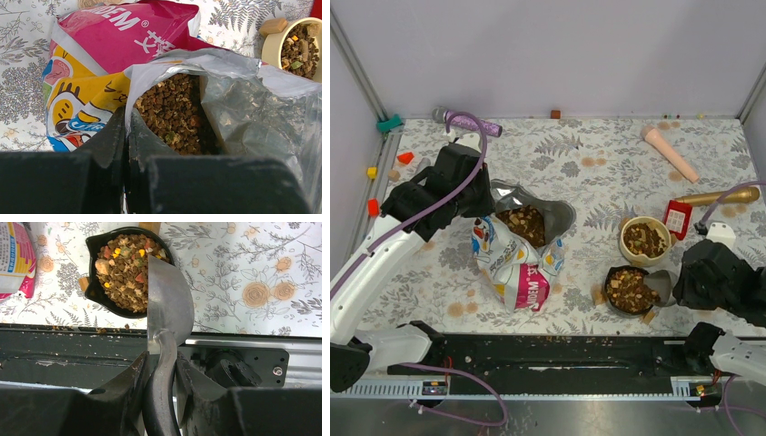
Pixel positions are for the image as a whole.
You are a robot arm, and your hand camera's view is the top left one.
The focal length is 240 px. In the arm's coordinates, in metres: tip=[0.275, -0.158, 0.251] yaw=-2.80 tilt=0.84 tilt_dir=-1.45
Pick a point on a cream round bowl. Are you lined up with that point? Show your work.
Cream round bowl: pixel (271, 51)
Where the gripper would land if lowered straight down: (92, 86)
Gap right in the picture ≈ 0.300 m
Gap up in the picture ≈ 0.059 m
Picture right, in the arm's axes = (cos(yaw), sin(yaw)) = (cos(-2.80), sin(-2.80)) = (-0.942, -0.335)
Picture up, in the arm's axes = (-sin(yaw), cos(yaw)) = (0.335, -0.942)
Move = gap right × picture right + gap up × picture up = 0.300 × (-0.942, -0.335) + 0.059 × (0.335, -0.942) = (-0.263, -0.156) m
Target = tip + move = (0.275, -0.158) + (-0.263, -0.156) = (0.012, -0.314) m
Length of the move = √((-0.263)² + (-0.156)²) = 0.306 m
Lined up (within 0.02 m)? 0.306 ≥ 0.02, so no
